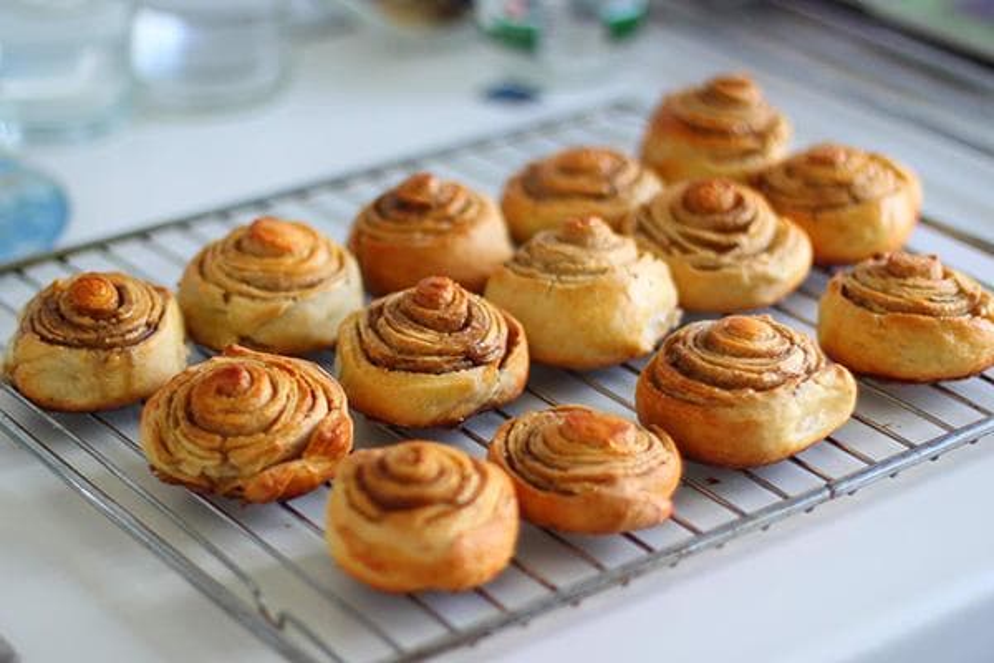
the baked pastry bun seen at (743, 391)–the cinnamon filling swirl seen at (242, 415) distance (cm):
16.9
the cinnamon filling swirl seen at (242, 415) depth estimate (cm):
83.9
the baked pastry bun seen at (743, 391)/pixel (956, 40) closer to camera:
baked pastry bun seen at (743, 391)
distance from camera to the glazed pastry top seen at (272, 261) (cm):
93.4
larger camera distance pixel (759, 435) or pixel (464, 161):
pixel (464, 161)
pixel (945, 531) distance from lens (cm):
85.2
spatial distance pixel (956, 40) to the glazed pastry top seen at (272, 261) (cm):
41.3
